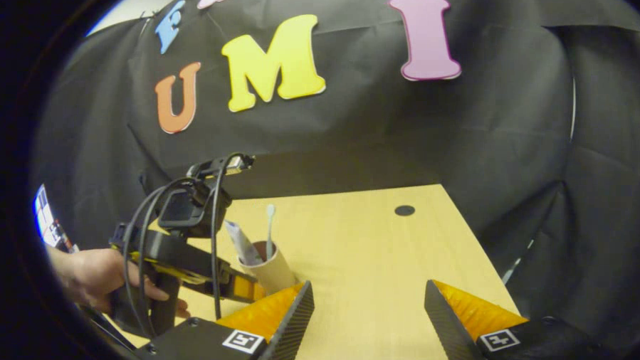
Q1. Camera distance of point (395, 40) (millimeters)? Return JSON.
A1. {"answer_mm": 493}

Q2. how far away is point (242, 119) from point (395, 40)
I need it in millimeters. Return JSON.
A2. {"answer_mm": 559}

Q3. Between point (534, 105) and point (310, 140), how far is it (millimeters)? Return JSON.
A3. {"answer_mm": 688}

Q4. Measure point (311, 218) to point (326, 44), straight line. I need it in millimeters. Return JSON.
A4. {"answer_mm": 563}

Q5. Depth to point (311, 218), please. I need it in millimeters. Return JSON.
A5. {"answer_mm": 606}

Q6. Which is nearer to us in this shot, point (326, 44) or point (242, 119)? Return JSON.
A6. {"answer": "point (326, 44)"}

